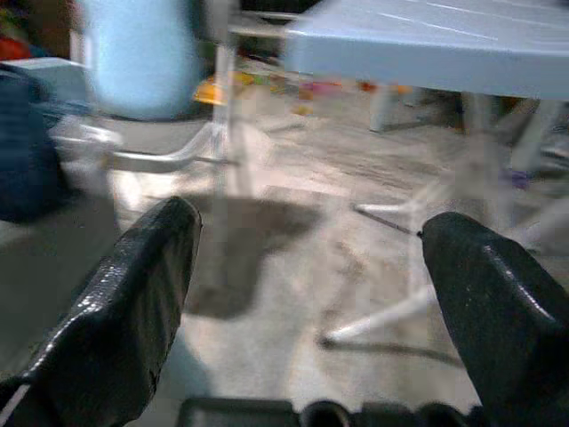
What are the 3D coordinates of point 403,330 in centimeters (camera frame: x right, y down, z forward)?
(30.5, 30.3, 91.9)

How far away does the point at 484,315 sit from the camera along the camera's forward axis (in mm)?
74

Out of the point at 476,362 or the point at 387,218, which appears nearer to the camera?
the point at 476,362

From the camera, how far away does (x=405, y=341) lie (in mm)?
896

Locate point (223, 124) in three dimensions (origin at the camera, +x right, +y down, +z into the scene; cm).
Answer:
(-16.0, -23.1, 94.3)

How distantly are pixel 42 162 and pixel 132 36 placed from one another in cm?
70.4

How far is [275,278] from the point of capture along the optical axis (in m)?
1.044

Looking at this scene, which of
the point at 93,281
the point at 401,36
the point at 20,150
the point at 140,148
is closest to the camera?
the point at 93,281

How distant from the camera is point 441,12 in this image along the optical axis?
49.2cm

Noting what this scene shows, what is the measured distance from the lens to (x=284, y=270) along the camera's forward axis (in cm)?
106.8

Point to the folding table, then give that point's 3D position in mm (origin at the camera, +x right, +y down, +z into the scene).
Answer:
(444,44), at (160, -167, 354)

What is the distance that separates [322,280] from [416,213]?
355 millimetres

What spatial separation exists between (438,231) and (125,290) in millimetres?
77

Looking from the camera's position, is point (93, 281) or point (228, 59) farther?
point (228, 59)

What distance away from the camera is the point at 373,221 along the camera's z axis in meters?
1.247

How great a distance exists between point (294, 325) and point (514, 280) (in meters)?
0.905

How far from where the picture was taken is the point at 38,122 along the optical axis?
348 mm

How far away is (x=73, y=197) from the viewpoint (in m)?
0.363
